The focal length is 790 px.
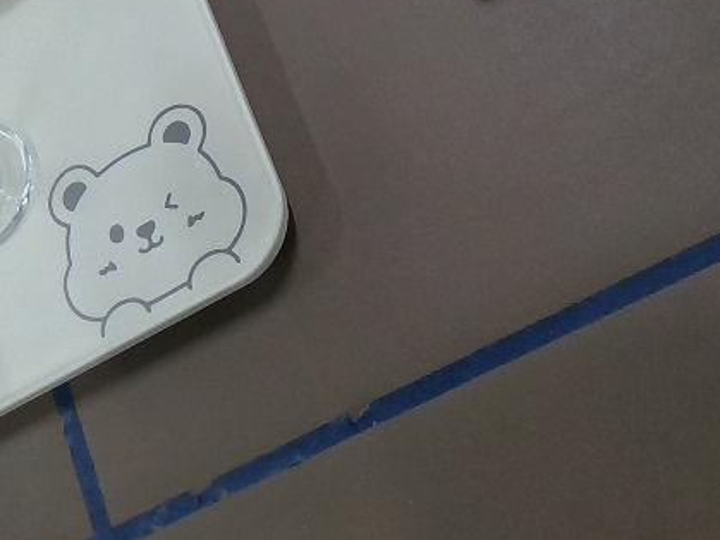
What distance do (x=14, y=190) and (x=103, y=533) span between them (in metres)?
0.179

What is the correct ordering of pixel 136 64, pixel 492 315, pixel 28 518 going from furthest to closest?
pixel 136 64 > pixel 28 518 > pixel 492 315

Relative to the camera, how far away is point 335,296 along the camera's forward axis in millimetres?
346

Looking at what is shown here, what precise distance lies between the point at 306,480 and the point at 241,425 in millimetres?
39

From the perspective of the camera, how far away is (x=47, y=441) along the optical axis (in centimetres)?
38.4

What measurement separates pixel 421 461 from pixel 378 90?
0.164 metres

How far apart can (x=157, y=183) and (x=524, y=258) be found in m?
0.182

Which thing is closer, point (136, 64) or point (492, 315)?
point (492, 315)

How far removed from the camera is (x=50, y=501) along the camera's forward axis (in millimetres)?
377

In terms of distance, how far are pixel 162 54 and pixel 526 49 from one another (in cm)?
18.2

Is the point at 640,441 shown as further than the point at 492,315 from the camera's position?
No

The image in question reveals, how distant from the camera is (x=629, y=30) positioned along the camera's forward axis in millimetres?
322

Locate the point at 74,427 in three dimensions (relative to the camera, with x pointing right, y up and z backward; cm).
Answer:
(-13.4, -7.4, -38.0)

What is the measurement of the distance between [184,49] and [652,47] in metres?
0.221

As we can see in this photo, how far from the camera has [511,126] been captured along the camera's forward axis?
0.332 meters

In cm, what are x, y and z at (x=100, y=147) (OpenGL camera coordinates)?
(-12.9, 6.1, -40.5)

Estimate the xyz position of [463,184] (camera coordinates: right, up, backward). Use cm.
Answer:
(4.4, 3.6, -33.5)

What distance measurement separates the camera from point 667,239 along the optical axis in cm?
30.1

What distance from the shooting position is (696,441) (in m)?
0.284

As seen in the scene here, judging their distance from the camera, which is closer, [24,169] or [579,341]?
[579,341]

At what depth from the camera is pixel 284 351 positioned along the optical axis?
34.9 cm

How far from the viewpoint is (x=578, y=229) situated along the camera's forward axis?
1.031ft

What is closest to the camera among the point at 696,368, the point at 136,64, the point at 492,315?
the point at 696,368
